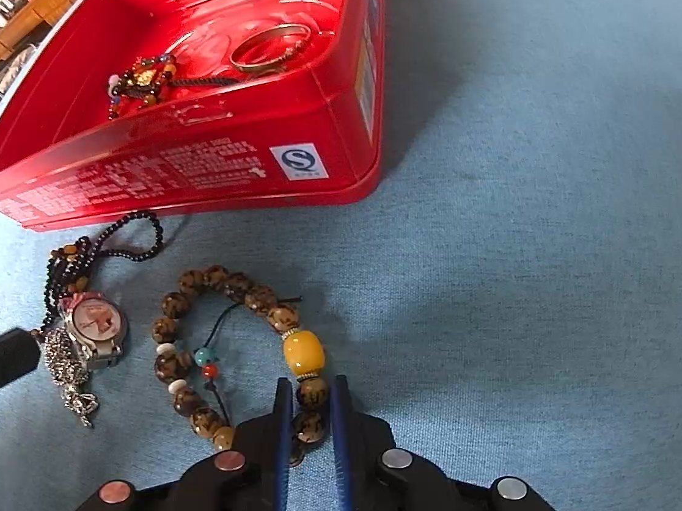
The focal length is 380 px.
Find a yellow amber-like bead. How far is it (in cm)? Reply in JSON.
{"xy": [302, 348], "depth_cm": 12.0}
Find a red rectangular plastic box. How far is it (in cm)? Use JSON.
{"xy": [295, 136], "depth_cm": 10.6}
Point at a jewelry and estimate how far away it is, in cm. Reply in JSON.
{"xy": [288, 28], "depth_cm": 18.6}
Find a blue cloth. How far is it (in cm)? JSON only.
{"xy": [560, 293], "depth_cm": 10.9}
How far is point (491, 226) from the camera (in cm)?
12.4
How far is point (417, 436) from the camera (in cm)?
11.1
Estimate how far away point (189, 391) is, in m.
0.13
